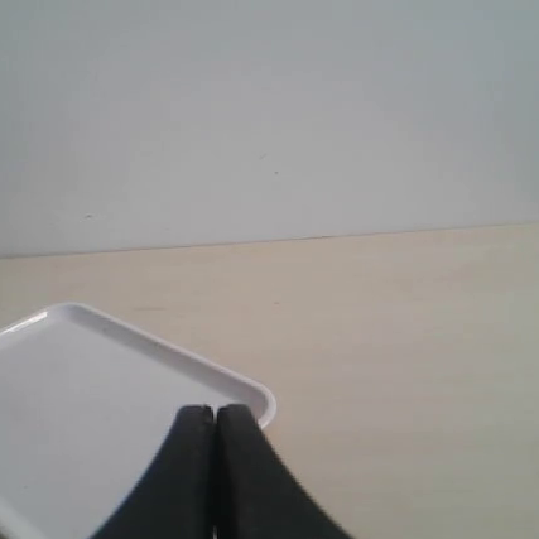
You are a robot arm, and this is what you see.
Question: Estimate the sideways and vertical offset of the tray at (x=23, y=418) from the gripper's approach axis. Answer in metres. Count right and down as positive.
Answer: -0.133, 0.179

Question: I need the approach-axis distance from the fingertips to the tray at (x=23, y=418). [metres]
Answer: 0.290

